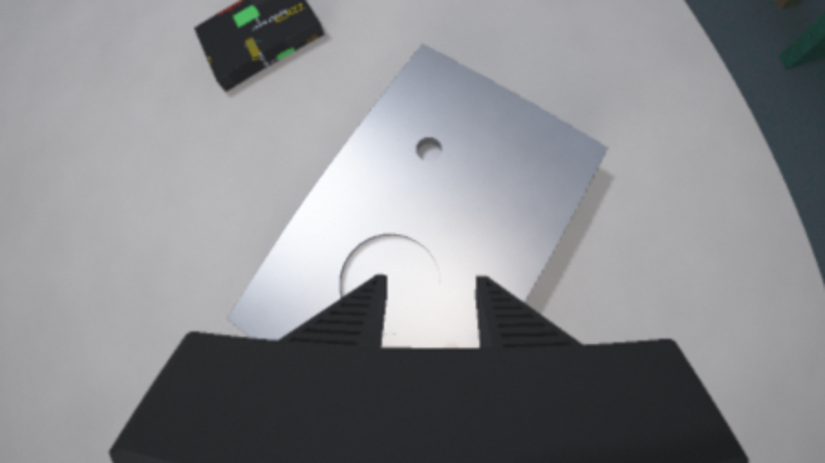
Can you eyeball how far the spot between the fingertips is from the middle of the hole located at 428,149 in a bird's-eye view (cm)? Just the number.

7

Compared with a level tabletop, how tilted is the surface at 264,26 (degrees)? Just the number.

0

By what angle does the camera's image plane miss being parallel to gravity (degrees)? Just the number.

78

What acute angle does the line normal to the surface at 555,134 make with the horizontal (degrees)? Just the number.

90

